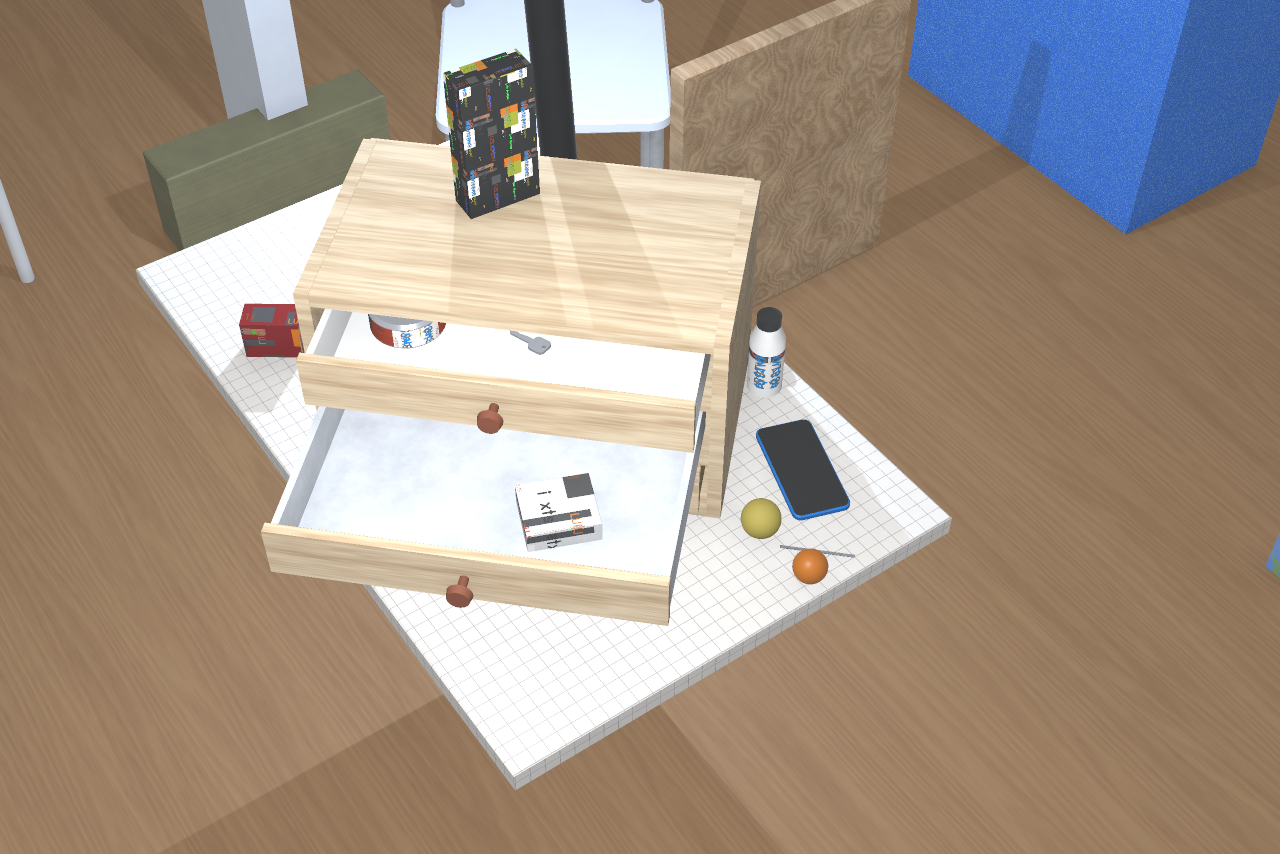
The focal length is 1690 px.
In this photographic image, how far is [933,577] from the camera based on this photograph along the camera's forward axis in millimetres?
2978

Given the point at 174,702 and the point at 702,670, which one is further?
the point at 174,702

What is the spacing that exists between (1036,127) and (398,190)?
2148 mm

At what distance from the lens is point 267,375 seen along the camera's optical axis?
2100mm

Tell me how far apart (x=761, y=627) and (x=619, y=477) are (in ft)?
0.74

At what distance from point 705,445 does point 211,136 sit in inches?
77.34

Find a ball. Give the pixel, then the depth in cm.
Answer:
(810, 566), 185.0 cm

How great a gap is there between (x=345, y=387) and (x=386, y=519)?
0.488 feet

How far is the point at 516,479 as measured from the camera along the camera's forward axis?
1.84 m

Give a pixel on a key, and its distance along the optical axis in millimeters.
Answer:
(534, 343), 1856 millimeters

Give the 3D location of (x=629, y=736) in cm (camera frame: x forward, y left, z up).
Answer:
(275.6, 1.7, -50.4)

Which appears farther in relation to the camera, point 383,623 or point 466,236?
point 383,623

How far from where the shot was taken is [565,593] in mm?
1698

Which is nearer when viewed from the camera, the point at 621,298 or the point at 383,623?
the point at 621,298

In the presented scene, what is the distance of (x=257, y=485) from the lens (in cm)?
312.4

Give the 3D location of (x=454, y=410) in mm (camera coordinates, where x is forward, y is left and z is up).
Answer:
(1767, 194, 17)

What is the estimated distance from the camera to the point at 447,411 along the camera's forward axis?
1.77 m

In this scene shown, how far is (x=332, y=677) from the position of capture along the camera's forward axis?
283.4 centimetres

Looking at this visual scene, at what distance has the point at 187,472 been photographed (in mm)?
3146
